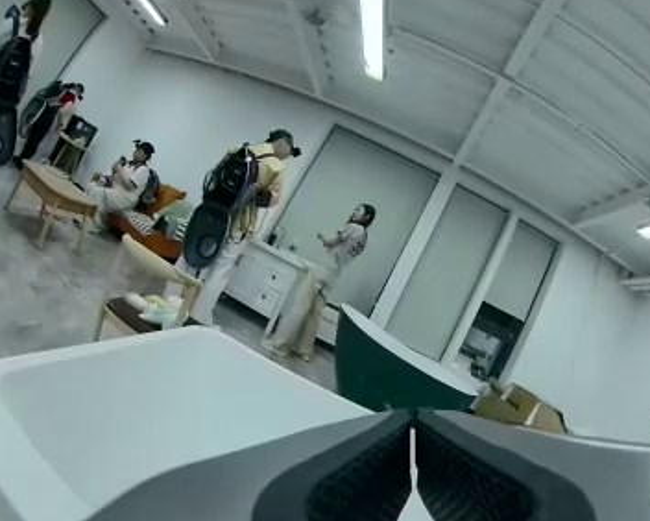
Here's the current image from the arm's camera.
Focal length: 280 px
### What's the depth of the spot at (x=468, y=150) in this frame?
272.9 cm

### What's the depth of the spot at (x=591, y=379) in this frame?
241.3 cm

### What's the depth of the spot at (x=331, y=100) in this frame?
340.7 cm

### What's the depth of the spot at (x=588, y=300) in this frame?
257.1 cm

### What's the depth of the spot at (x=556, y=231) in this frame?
281.4 cm

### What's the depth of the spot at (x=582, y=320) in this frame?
256.5 cm

